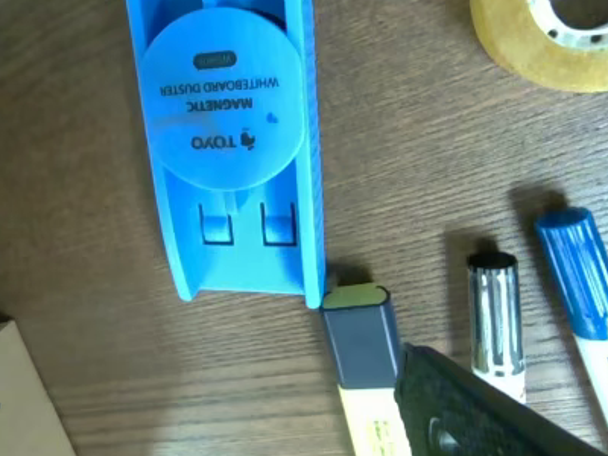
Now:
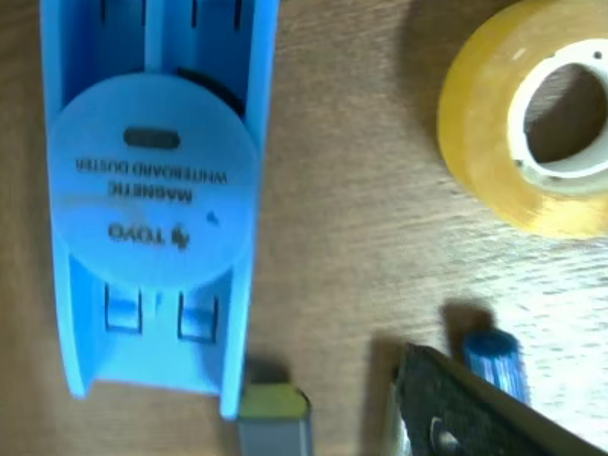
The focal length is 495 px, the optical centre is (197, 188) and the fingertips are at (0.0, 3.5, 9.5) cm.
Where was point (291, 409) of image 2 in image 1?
[372, 299]
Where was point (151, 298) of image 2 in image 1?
[234, 206]
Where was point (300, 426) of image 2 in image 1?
[380, 310]
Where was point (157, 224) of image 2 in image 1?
[228, 131]
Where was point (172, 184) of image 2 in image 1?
[235, 95]
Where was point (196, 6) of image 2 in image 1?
out of view
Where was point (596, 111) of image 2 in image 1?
out of view
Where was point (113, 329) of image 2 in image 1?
[209, 243]
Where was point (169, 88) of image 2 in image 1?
[223, 17]
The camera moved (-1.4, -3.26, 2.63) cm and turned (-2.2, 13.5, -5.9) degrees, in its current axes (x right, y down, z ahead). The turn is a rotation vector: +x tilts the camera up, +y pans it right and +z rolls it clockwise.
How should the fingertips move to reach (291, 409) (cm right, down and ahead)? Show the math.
Same point in image 1: (372, 299)
Lens distortion: small
With the camera's turn undone = (372, 299) rotated by (2.2, -13.5, 5.9) degrees = (238, 285)
Shift in y = 285 - 409 = -124 px
Pixels from centre = 285 - 188 = 97 px
Depth = (focal length · move down - pixels from centre · move ahead) / shift = (495 · (-3.26) - 97 · 2.63) / (-124) = (-1613.7 - 255.11) / (-124) = -1868.81 / (-124) = 15.1 cm
Right of the camera = (x - centre x) · depth / focal length = (291 - 197) · 15.1 / 495 = 2.9 cm
Down from the camera = (y - centre y) · depth / focal length = (409 - 188) · 15.1 / 495 = 6.7 cm
Offset = (right, down, depth) - fingertips = (2.9, 6.7, 15.1) - (0.0, 3.5, 9.5) = (2.9, 3.2, 5.6) cm
Would the fingertips close on that exact spot? no
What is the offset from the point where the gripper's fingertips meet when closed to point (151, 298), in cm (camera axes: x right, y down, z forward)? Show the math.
Same point in image 1: (234, 206)
Lens distortion: small
With the camera's turn undone = (234, 206) rotated by (2.2, -13.5, 5.9) degrees = (116, 185)
Shift in y = 185 - 298 = -113 px
Pixels from centre = 185 - 188 = -3 px
Depth = (focal length · move down - pixels from centre · move ahead) / shift = (495 · (-3.26) - (-3) · 2.63) / (-113) = (-1613.7 - (-7.89)) / (-113) = -1605.81 / (-113) = 14.2 cm
Right of the camera = (x - centre x) · depth / focal length = (151 - 197) · 14.2 / 495 = -1.3 cm
Down from the camera = (y - centre y) · depth / focal length = (298 - 188) · 14.2 / 495 = 3.2 cm
Offset = (right, down, depth) - fingertips = (-1.3, 3.2, 14.2) - (0.0, 3.5, 9.5) = (-1.3, -0.3, 4.7) cm
Would the fingertips close on that exact spot? no
